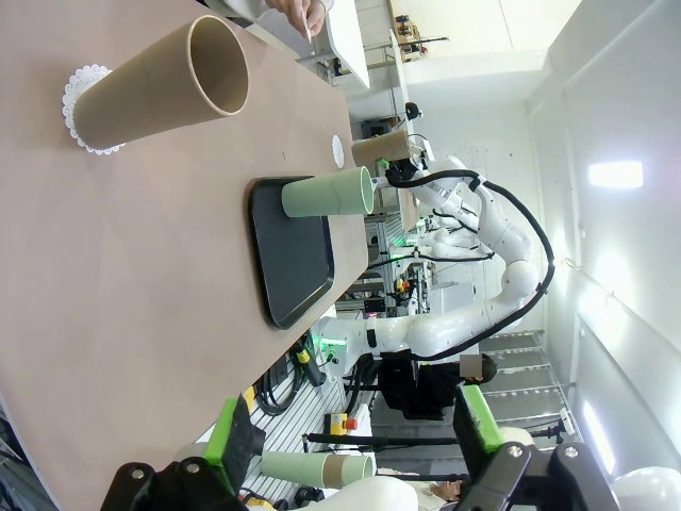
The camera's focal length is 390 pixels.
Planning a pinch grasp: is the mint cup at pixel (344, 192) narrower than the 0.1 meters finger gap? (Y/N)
Y
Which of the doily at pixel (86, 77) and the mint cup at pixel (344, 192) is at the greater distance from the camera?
mint cup
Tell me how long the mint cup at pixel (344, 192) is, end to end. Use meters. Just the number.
0.170
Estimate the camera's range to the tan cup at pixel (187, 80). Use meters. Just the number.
0.236
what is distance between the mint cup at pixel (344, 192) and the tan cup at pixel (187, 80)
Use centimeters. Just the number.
43.3
